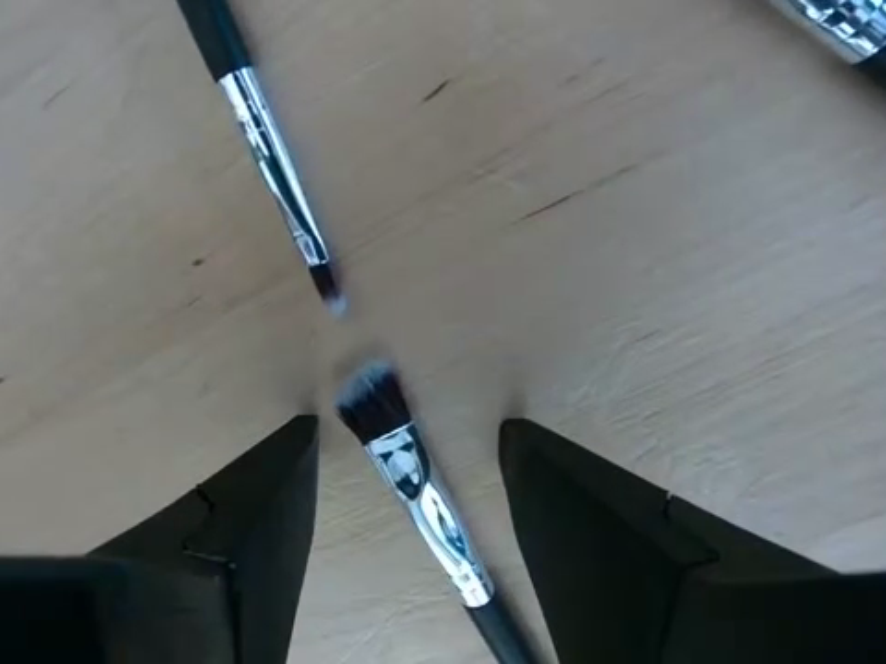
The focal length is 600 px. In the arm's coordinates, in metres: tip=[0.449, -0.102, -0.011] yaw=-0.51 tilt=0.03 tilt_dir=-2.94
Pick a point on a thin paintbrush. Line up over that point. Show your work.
Thin paintbrush: at (373, 406)
Where the gripper would land: (411, 441)
Offset right in the image ≈ -0.008 m
Offset up in the image ≈ 0.012 m
Image right, in the arm's axes = (cos(yaw), sin(yaw)) = (cos(-0.51), sin(-0.51)) = (0.873, -0.488)
Image up, in the arm's axes = (-sin(yaw), cos(yaw)) = (0.488, 0.873)
Move = offset right × image right + offset up × image up = -0.008 × (0.873, -0.488) + 0.012 × (0.488, 0.873) = (-0.001, 0.014) m
Target = tip + move = (0.449, -0.102) + (-0.001, 0.014) = (0.448, -0.088) m
Length of the move = √((-0.001)² + 0.014²) = 0.014 m
Already lined up (within 0.02 m)? 0.014 < 0.02, so yes
